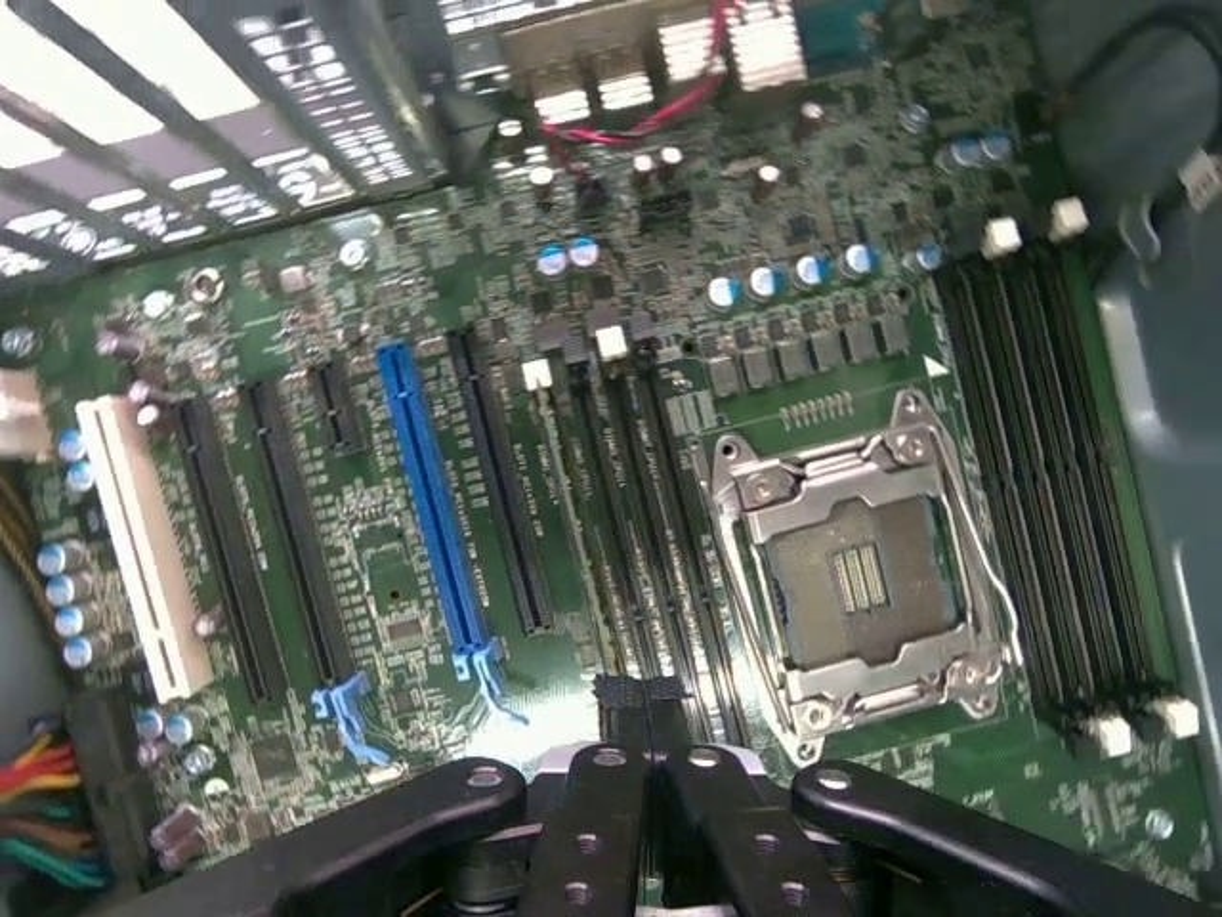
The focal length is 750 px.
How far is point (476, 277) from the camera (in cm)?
22.2
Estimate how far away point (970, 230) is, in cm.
21.0
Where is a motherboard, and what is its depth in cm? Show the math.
Location: (728, 411)
Endpoints: (68, 662), (1120, 423)
Size in the image = √((1120 - 68)² + (662 - 423)²) = 1079 px
Physical size ≈ 32.0 cm
Depth = focal length × physical size / size in the image = 750 × 32.0 / 1079 = 22.2 cm
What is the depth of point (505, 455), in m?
0.215
